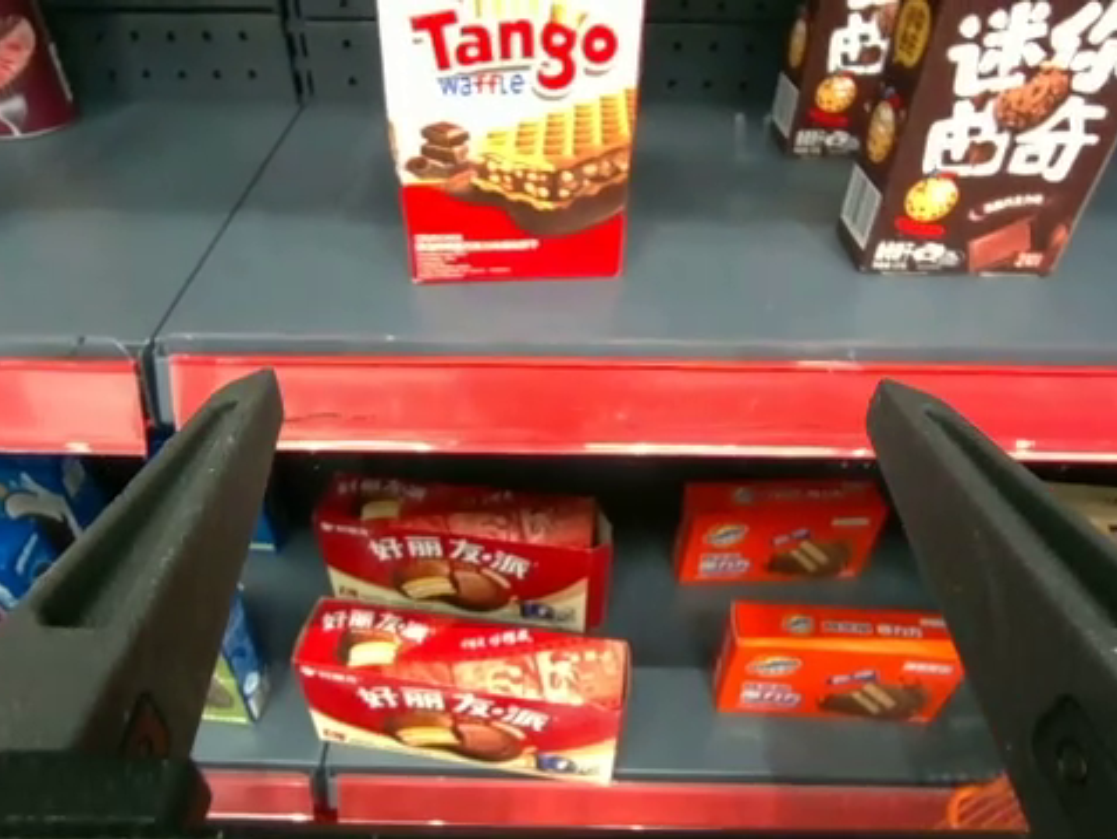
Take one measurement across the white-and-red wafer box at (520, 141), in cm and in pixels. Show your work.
Real size ≈ 9.5 cm
Edges: (392, 141), (633, 141)
Apparent size = 633 − 392 = 241 px
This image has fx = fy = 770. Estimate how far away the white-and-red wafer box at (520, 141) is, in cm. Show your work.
Distance from the camera = focal length × real size ÷ apparent size = 770 × 9.5 ÷ 241 = 30.4 cm
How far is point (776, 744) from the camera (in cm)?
57.3
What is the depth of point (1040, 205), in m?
0.314
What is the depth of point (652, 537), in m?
0.714
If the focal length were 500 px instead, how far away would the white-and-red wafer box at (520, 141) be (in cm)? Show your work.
Distance from the camera = focal length × real size ÷ apparent size = 500 × 9.5 ÷ 241 = 19.7 cm
